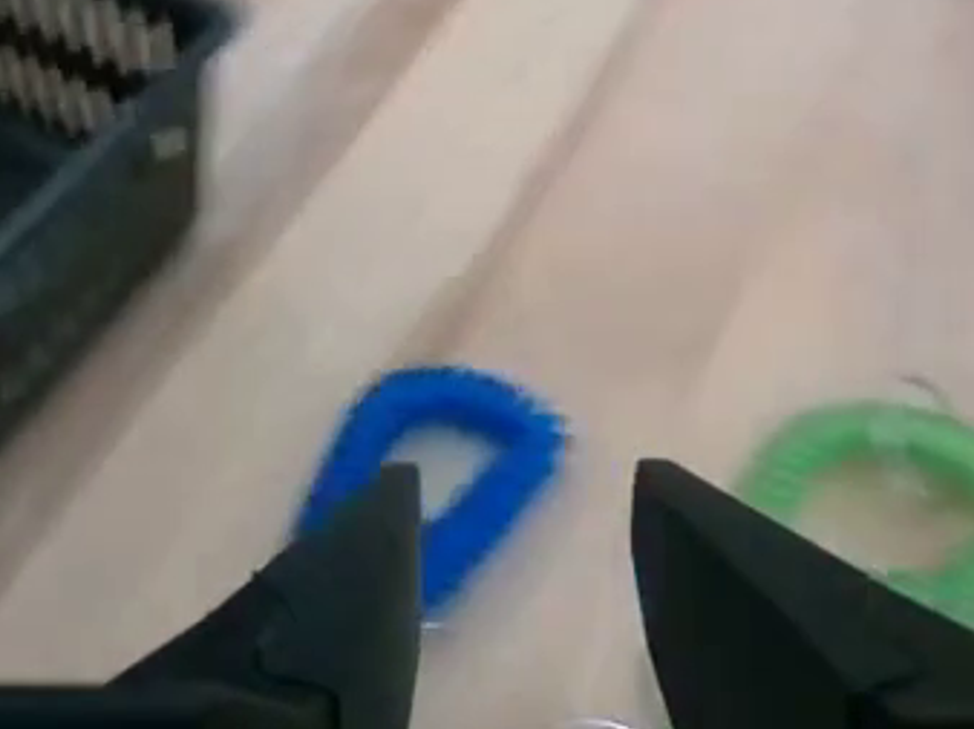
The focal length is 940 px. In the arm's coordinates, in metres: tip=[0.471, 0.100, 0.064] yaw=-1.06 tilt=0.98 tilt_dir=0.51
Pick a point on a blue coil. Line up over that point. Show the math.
Blue coil: pixel (442, 465)
Where the gripper would land: (494, 655)
Error right in the image: about -0.008 m
Error up in the image: about 0.034 m
Image right, in the arm's axes = (cos(yaw), sin(yaw)) = (cos(-1.06), sin(-1.06)) = (0.489, -0.872)
Image up, in the arm's axes = (-sin(yaw), cos(yaw)) = (0.872, 0.489)
Move = error right * image right + error up * image up = -0.008 * (0.489, -0.872) + 0.034 * (0.872, 0.489) = (0.026, 0.024) m
Target = tip + move = (0.471, 0.100) + (0.026, 0.024) = (0.497, 0.124) m
Length of the move = sqrt(0.026^2 + 0.024^2) = 0.035 m
Lined up to begin with (within 0.02 m)? 0.035 >= 0.02, so no
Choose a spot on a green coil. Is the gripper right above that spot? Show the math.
Green coil: pixel (917, 494)
Where the gripper would land: (494, 655)
Error right in the image: about 0.078 m
Error up in the image: about 0.027 m
Image right, in the arm's axes = (cos(yaw), sin(yaw)) = (cos(-1.06), sin(-1.06)) = (0.489, -0.872)
Image up, in the arm's axes = (-sin(yaw), cos(yaw)) = (0.872, 0.489)
Move = error right * image right + error up * image up = 0.078 * (0.489, -0.872) + 0.027 * (0.872, 0.489) = (0.062, -0.055) m
Target = tip + move = (0.471, 0.100) + (0.062, -0.055) = (0.533, 0.045) m
Length of the move = sqrt(0.062^2 + (-0.055)^2) = 0.083 m
Lined up (within 0.02 m)? 0.083 >= 0.02, so no
